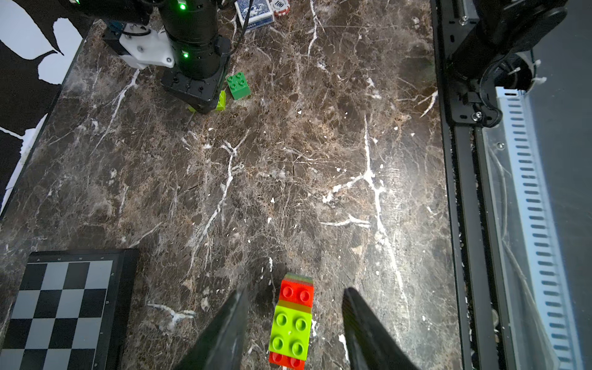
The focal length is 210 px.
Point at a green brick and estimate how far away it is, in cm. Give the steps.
Pixel: (290, 328)
Edge pixels: (271, 329), (309, 335)
Apparent size = sqrt((309 - 271)**2 + (335 - 329)**2) = 38 px
Actual size ~ 3.2 cm
Depth = focal length * actual size / apparent size = 210 * 3.2 / 38 = 17.7 cm
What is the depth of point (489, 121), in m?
0.316
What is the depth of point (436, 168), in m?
0.315
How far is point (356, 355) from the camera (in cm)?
7.9
